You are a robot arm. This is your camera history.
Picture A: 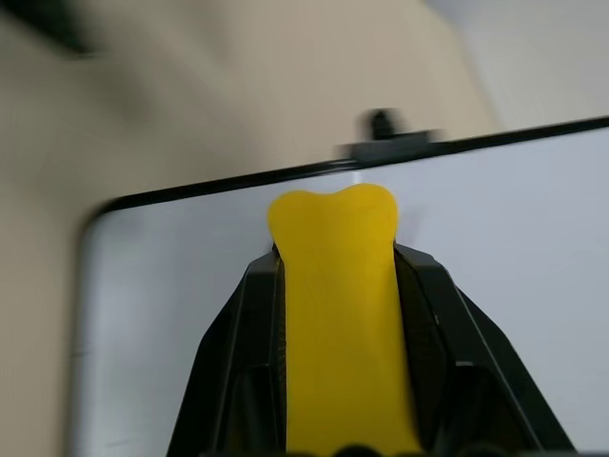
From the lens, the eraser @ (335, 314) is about 8.4 cm away.
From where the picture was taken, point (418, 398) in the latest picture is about 7.4 cm away.
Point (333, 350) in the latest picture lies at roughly 8.0 cm from the camera.
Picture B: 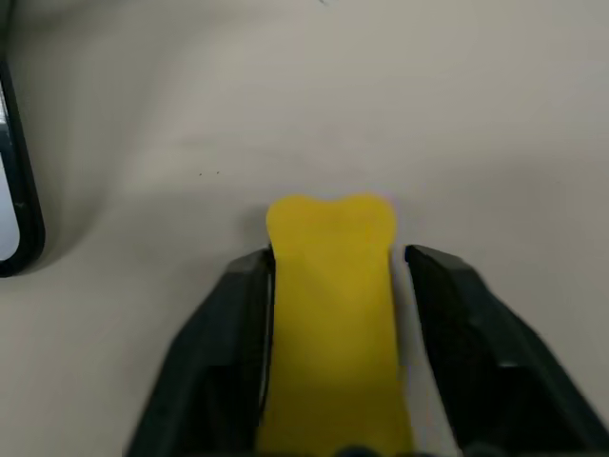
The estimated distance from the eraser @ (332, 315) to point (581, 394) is 4.8 cm.
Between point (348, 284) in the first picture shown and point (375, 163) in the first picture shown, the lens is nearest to point (348, 284) in the first picture shown.
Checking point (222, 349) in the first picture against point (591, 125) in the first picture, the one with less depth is point (222, 349) in the first picture.
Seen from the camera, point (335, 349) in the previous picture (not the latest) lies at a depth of 8.0 cm.
